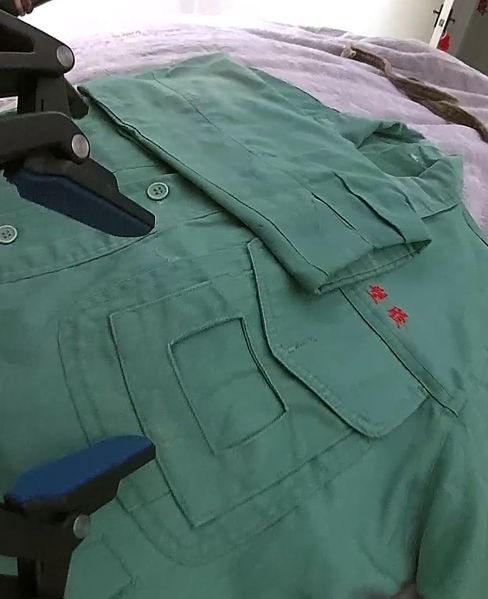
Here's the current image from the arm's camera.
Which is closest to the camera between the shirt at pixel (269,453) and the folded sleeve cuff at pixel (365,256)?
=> the shirt
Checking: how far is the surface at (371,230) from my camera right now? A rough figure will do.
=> roughly 229 millimeters
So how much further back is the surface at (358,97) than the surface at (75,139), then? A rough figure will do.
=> roughly 352 millimeters
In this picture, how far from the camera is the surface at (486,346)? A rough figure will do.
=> roughly 189 millimeters
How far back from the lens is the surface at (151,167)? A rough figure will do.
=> roughly 243 millimeters
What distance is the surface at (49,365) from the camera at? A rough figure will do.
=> roughly 129 millimeters
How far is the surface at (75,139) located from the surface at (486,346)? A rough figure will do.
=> roughly 251 millimeters
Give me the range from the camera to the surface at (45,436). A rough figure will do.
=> roughly 109 millimeters
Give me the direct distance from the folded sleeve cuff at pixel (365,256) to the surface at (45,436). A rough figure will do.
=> roughly 212 millimeters
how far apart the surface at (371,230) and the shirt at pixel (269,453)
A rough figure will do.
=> roughly 169 millimeters
